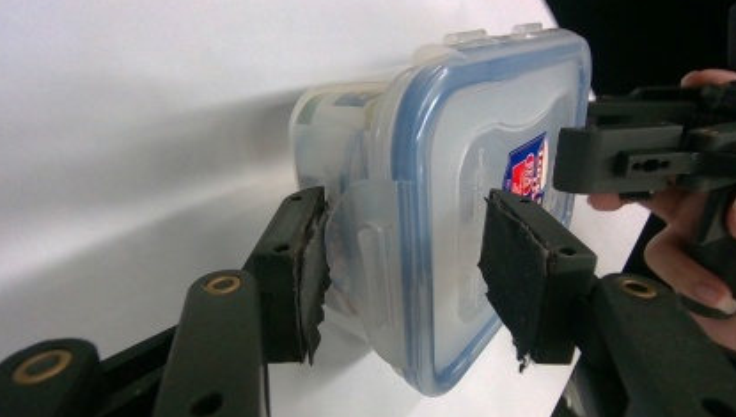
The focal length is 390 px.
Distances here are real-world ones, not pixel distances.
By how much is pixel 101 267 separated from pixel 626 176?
0.162 m

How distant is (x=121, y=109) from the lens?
122 mm

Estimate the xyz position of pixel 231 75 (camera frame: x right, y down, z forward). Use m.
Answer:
(-0.053, -0.052, 0.151)

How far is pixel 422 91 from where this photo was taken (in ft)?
0.267

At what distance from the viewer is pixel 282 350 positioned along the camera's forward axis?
0.079 metres

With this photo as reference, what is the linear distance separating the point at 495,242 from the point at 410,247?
25mm

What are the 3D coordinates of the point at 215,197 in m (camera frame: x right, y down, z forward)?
(-0.052, -0.004, 0.131)

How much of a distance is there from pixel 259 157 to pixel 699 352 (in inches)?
5.28

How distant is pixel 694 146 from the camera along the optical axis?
132 mm

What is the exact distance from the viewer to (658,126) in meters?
0.130

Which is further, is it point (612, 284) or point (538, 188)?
point (538, 188)

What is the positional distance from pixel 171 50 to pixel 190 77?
1.1 centimetres

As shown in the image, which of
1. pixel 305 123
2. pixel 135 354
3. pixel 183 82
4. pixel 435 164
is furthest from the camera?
pixel 183 82

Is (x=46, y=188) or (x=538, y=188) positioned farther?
(x=538, y=188)

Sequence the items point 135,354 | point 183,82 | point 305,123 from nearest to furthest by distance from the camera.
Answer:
point 135,354 < point 305,123 < point 183,82

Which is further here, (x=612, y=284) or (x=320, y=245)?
(x=320, y=245)

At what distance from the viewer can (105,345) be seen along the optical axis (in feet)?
0.331

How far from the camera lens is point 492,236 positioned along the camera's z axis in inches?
3.98

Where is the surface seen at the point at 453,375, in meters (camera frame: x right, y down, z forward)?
(0.027, 0.052, 0.120)

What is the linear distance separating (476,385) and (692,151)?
0.420 feet

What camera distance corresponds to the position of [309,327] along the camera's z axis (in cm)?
8.2

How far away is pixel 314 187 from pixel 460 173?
0.040 meters

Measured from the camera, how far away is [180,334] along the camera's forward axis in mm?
58
